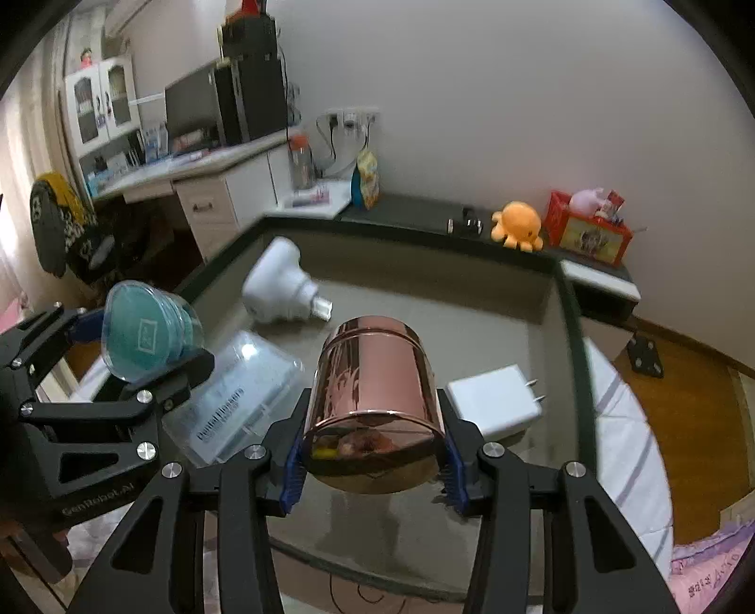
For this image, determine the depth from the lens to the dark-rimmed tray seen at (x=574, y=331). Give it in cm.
The dark-rimmed tray seen at (x=574, y=331) sits about 15.1 cm away.
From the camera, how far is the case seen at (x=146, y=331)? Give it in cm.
The case seen at (x=146, y=331) sits about 11.0 cm away.
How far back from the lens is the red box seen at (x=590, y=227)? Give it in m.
Maybe 0.771 m.
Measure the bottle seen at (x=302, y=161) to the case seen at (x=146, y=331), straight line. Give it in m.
That's roughly 1.214 m.
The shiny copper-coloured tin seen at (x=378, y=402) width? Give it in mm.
Around 41 mm, I'd say.
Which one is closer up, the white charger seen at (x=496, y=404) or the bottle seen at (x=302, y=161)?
Looks like the white charger.
